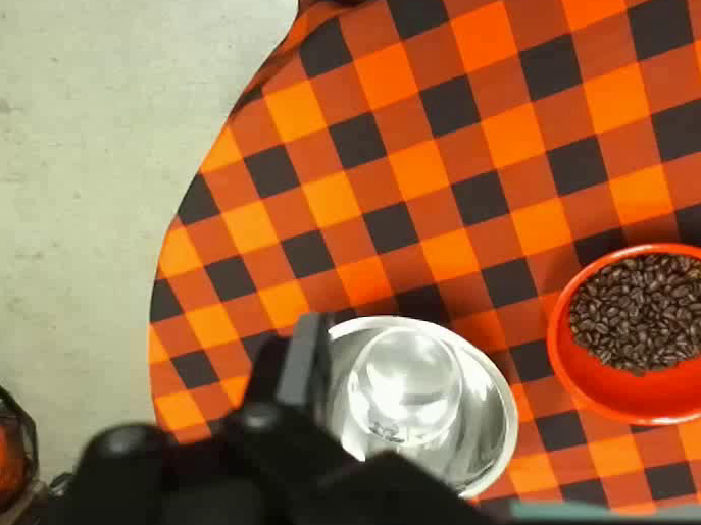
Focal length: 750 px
The segment joining the beans seen at (649, 311) and the point at (213, 278) has a length of 16in.
The beans seen at (649, 311) has a depth from the camera of 24in.
The point at (213, 278) lies at roughly 29in from the camera.
Comparing the point at (120, 110) with the point at (380, 227), the object at greater depth is the point at (120, 110).
Measured from the camera, the farther of the point at (120, 135) and the point at (553, 149) is the point at (120, 135).
From the lens, the point at (545, 229) is about 25in away.
The point at (630, 222) is at a depth of 24in.
In the real scene, the point at (553, 149) and the point at (545, 229) are separated by 3in, point to point.
